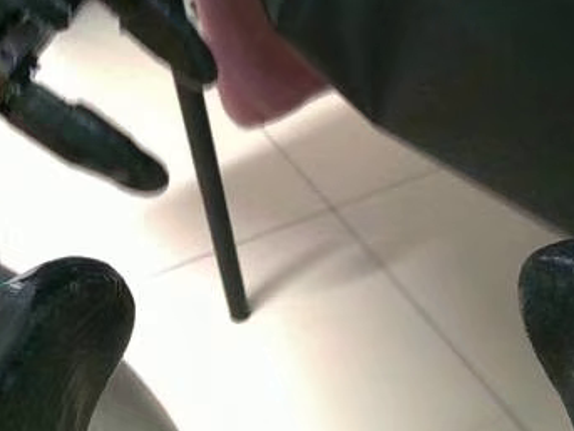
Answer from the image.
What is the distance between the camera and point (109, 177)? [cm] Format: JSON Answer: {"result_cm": 26.0}
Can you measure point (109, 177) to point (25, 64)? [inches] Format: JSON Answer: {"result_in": 2.1}
